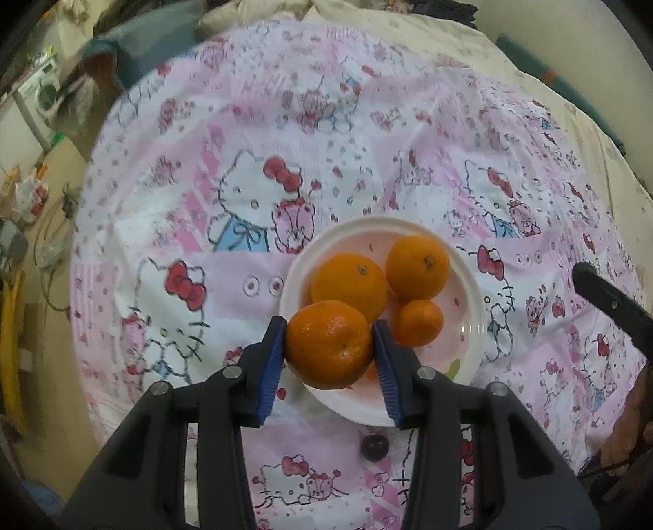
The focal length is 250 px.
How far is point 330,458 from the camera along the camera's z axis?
16.5 centimetres

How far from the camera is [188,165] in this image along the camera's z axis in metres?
0.241

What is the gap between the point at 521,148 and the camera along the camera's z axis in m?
0.347

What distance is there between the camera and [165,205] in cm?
21.9

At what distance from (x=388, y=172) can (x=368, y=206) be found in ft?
0.182

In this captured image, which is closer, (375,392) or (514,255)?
(375,392)

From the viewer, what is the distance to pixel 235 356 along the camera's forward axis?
185 millimetres

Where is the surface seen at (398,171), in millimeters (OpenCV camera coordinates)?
(84, -108, 281)

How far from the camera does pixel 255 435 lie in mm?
163

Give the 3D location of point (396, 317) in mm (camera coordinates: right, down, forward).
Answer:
(59, 48, 208)

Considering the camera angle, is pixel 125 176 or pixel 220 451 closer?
pixel 220 451

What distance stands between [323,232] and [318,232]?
1.5cm

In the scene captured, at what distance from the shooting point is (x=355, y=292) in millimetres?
186

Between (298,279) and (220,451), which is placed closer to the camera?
(220,451)

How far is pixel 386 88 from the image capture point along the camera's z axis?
33.8 centimetres

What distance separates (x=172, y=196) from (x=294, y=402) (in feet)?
0.770

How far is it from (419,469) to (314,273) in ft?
0.609

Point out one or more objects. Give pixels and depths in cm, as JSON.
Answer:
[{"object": "mandarin", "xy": [329, 345], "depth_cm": 9.7}, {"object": "white plate", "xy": [476, 326], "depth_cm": 21.4}]
